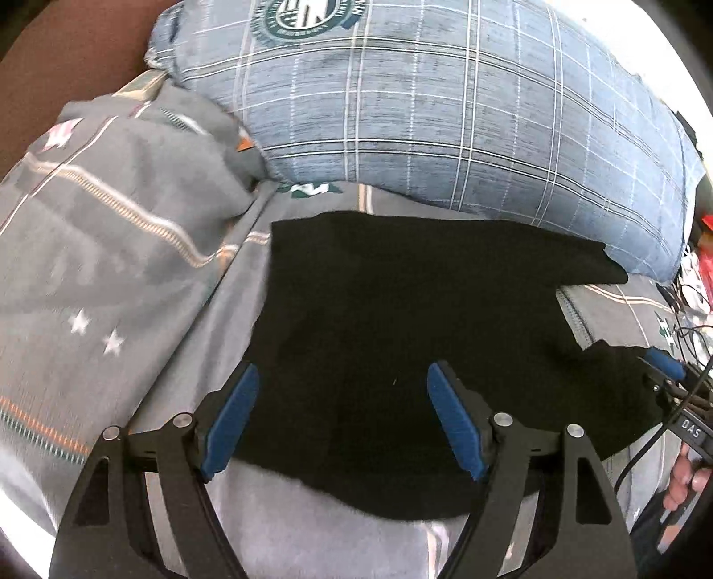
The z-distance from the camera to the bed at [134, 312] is 16 centimetres.
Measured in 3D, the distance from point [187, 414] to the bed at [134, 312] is 13 centimetres.
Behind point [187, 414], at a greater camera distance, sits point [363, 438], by 8 centimetres.
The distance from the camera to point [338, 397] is 16 centimetres.
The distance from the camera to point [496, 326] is 20 centimetres.
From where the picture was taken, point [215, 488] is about 12 centimetres away.
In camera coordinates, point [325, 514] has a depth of 12 centimetres.
